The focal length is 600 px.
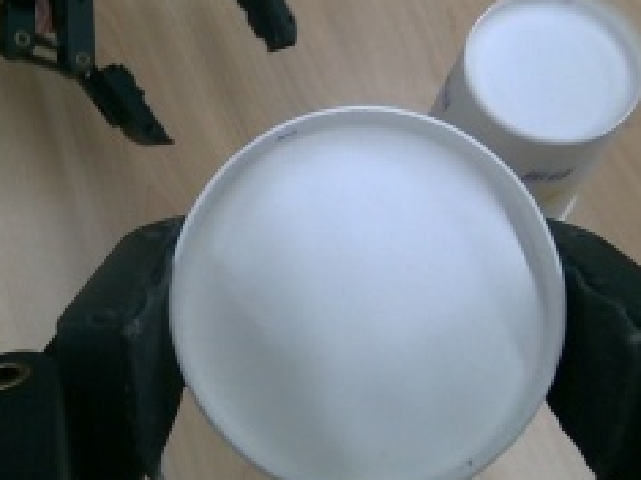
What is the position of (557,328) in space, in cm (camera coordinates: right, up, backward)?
(3.1, -1.2, -8.0)

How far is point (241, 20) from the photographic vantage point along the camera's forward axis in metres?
0.395

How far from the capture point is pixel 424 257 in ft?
0.274

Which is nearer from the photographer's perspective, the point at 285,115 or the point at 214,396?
the point at 214,396

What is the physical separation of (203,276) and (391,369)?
0.095 feet

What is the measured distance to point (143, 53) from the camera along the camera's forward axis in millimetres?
391

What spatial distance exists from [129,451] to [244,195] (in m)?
0.037

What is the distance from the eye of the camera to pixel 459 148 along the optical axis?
0.278ft

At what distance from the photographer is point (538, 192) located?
19.7cm

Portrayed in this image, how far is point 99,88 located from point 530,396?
210mm

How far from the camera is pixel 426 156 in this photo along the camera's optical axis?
0.085 metres

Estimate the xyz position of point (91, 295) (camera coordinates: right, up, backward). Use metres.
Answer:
(-0.028, -0.007, -0.073)

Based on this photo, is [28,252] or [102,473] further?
[28,252]

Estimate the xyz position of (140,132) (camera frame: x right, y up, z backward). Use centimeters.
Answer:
(-7.4, 4.4, -24.0)

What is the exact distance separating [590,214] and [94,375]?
336 millimetres

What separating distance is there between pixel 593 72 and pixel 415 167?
131 mm

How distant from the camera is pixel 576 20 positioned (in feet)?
0.628

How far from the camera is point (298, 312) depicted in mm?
82

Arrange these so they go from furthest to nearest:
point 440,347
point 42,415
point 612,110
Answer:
point 612,110 > point 440,347 > point 42,415

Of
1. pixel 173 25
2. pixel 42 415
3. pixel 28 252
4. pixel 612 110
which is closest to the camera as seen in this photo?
pixel 42 415

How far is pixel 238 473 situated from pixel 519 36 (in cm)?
25.1

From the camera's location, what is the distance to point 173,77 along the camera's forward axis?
0.385 m

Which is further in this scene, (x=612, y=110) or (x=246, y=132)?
(x=246, y=132)
